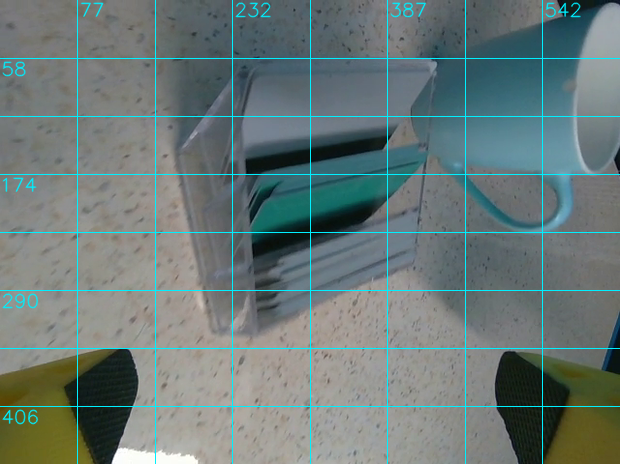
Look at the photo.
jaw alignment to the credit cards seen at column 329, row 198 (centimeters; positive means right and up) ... 0.5, 1.5
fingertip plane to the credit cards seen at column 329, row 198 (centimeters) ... 7.7
